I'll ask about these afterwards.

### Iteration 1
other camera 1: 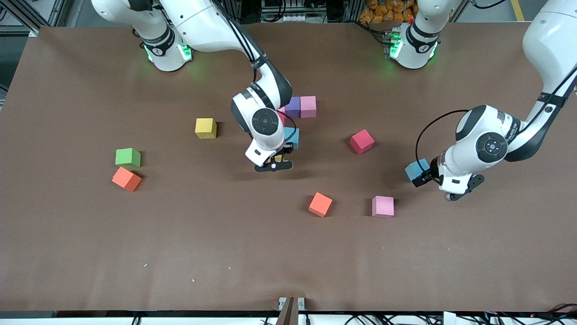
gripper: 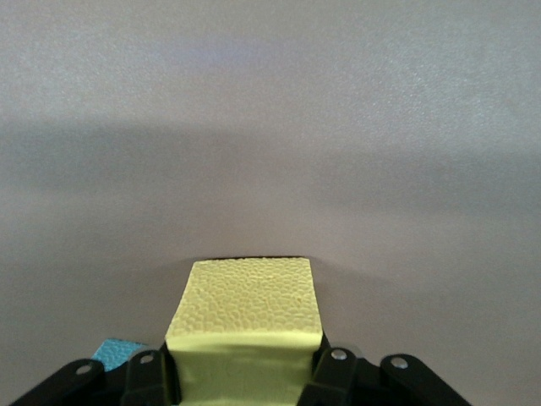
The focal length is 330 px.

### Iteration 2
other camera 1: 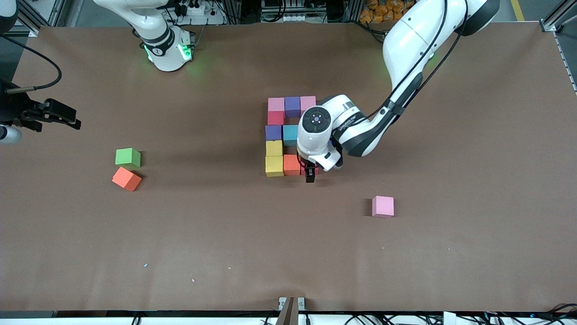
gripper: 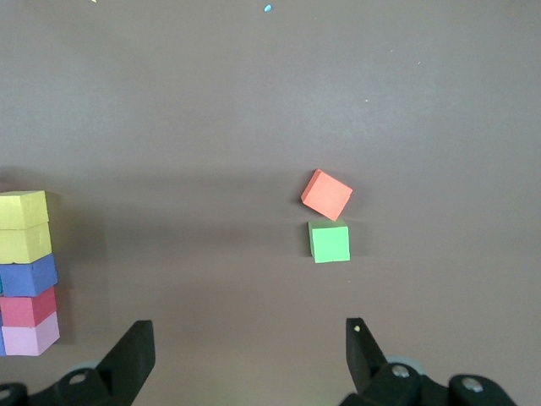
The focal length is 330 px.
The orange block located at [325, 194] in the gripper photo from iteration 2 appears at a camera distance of 0.52 metres.
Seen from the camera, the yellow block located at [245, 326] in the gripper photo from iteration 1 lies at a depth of 0.12 metres.
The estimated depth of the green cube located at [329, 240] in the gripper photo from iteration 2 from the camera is 0.54 metres.
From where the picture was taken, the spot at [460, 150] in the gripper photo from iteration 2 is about 0.56 metres away.
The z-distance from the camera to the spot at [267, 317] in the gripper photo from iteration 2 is 0.63 metres.
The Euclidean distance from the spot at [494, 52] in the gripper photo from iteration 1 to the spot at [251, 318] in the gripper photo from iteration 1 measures 0.16 metres.
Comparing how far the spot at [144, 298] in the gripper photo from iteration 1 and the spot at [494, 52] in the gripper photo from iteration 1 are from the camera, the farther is the spot at [144, 298] in the gripper photo from iteration 1.
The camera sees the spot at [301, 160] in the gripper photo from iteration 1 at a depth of 0.16 metres.
